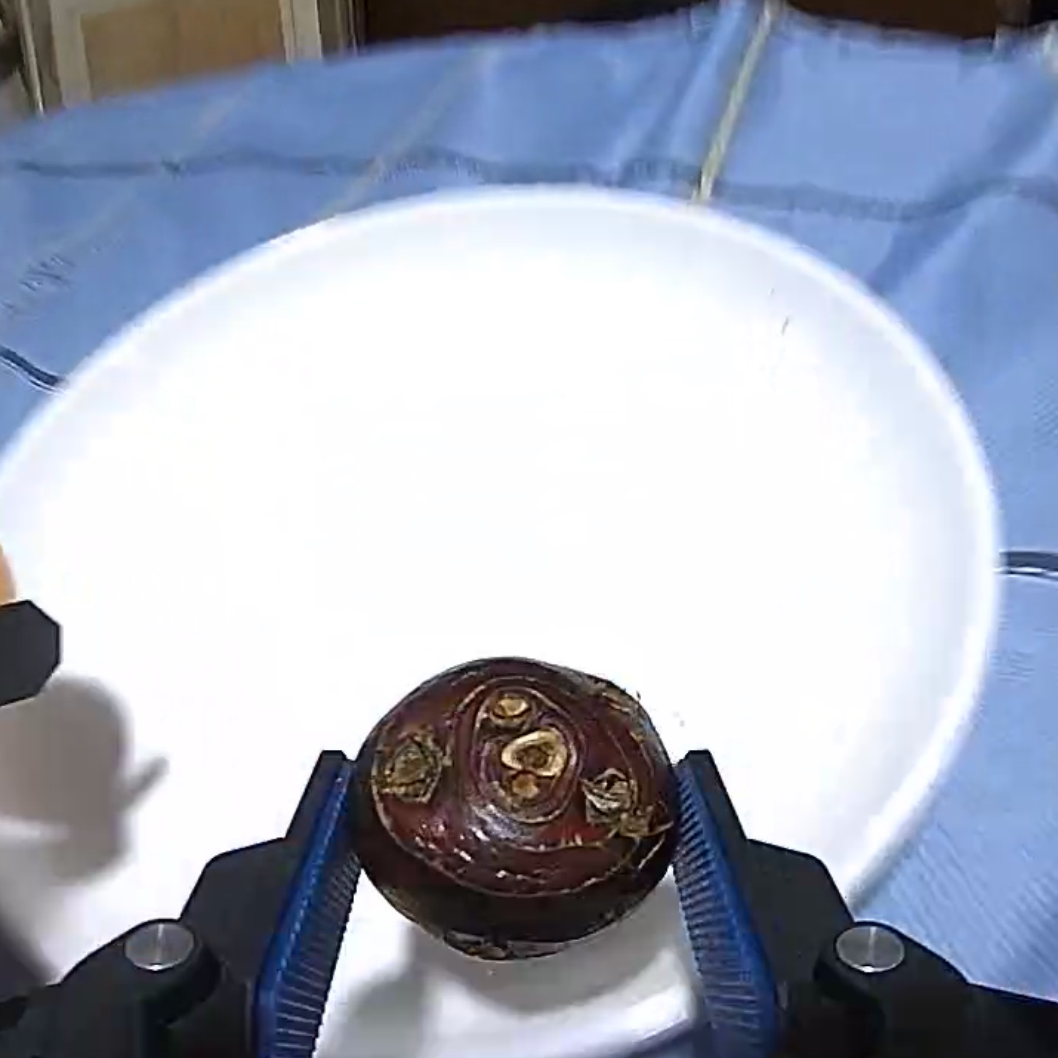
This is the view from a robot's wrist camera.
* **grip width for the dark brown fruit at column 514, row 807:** 0.041 meters
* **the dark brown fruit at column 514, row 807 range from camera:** 0.105 meters
